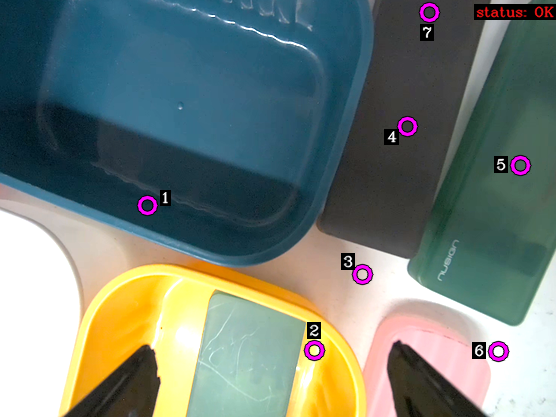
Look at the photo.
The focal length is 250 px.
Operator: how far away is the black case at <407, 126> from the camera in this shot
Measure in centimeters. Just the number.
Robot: 17.0
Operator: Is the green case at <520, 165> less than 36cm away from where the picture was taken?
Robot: Yes.
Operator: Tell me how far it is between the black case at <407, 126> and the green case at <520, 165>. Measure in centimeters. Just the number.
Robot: 7.7
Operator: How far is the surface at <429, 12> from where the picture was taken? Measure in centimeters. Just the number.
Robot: 16.9
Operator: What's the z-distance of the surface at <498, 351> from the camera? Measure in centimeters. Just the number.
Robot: 19.4
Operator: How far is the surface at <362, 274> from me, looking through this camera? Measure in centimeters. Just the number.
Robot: 19.7
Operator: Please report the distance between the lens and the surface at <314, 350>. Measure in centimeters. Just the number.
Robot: 19.3
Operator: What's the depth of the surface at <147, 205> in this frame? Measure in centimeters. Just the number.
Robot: 17.8
